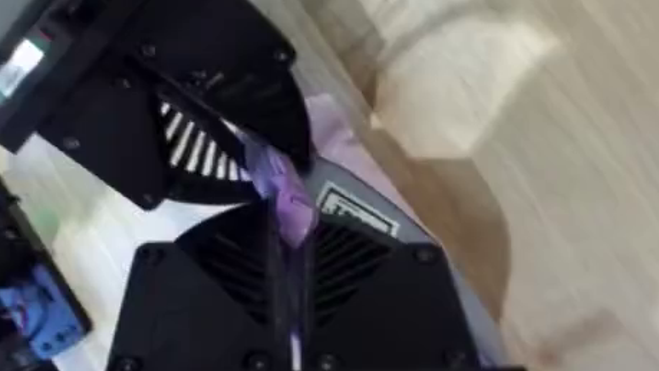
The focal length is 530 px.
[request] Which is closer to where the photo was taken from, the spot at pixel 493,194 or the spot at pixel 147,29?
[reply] spot at pixel 147,29
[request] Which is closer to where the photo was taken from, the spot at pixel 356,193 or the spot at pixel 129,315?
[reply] spot at pixel 129,315
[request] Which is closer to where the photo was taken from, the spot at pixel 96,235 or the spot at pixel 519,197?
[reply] spot at pixel 519,197
